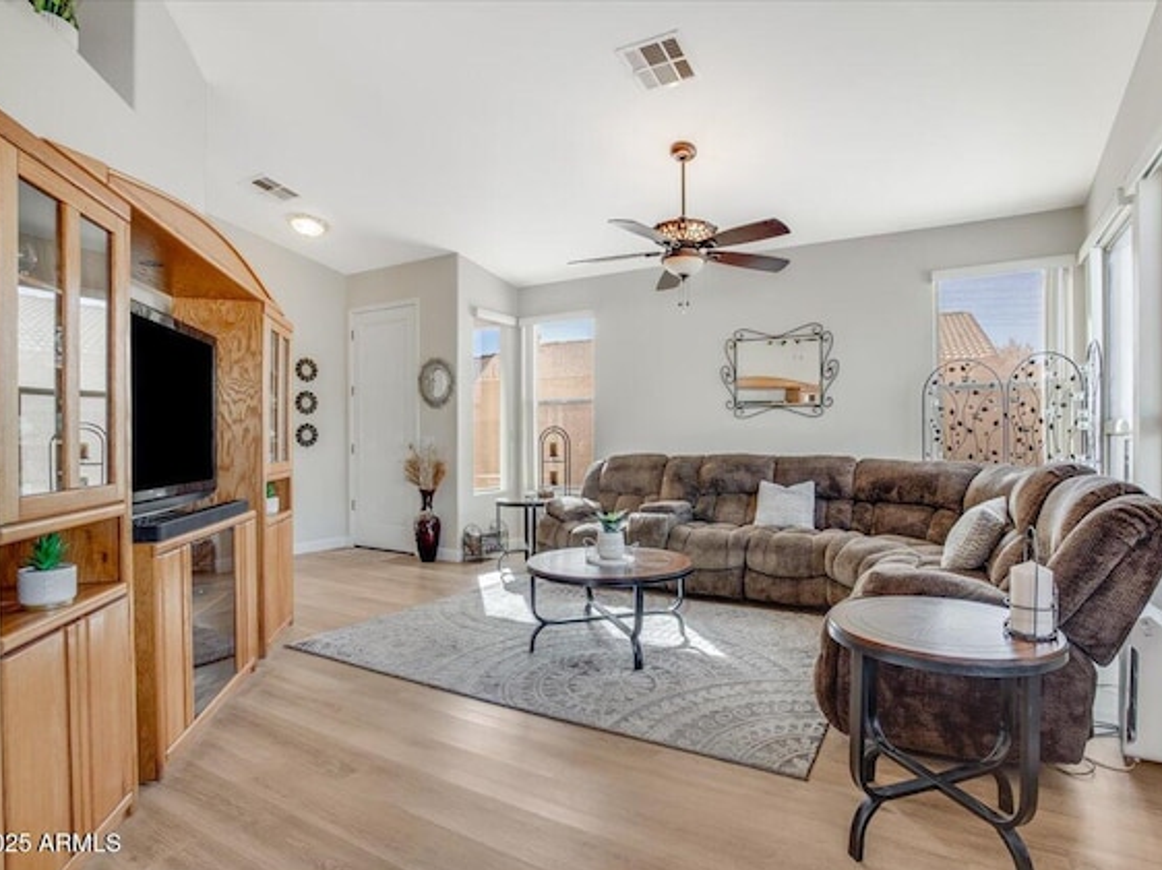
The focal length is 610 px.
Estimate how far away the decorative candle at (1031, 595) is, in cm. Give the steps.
Edges: (1033, 560), (1030, 640)
Real span ≈ 21.5 cm
Span in pixels = √((1033 - 1030)² + (640 - 560)²) = 80 px
Depth = focal length · real span / span in pixels = 610 · 21.5 / 80 = 163.9 cm
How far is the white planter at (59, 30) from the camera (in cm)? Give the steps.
Edges: (40, 12), (77, 49)
Real span ≈ 20.6 cm
Span in pixels = √((77 - 40)² + (49 - 12)²) = 52 px
Depth = focal length · real span / span in pixels = 610 · 20.6 / 52 = 241.7 cm
